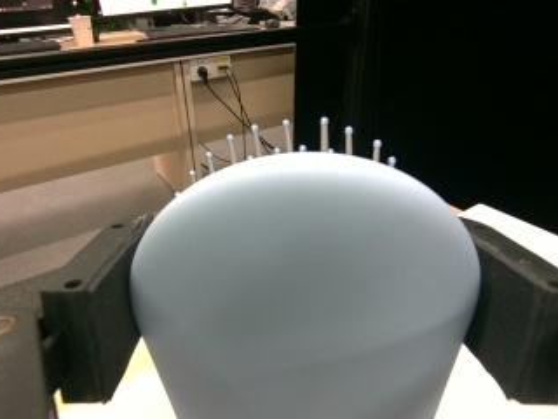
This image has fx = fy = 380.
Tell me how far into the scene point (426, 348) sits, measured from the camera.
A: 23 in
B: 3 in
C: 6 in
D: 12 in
B
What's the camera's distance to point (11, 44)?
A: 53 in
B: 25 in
A
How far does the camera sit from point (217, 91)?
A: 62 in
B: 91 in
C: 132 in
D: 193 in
A
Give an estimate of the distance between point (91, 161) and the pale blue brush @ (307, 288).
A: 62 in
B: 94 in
A
